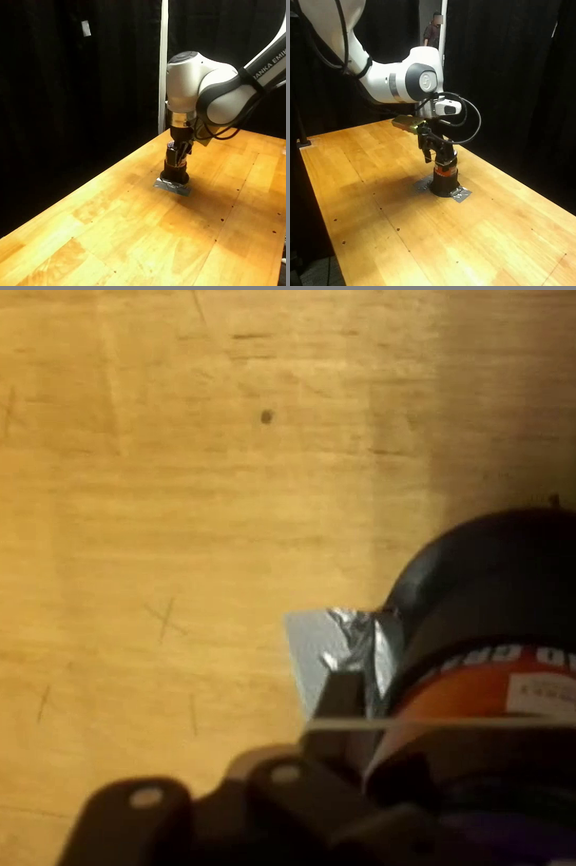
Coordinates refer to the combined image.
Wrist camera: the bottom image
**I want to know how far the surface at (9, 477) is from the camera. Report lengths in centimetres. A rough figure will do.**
29

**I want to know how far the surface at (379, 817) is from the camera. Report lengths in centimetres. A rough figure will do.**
9

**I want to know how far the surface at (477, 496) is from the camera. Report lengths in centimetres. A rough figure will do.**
23

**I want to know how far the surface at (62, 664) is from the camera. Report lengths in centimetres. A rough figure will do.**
31

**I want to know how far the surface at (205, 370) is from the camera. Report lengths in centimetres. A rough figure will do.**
25

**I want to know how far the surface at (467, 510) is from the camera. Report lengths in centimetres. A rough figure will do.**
23

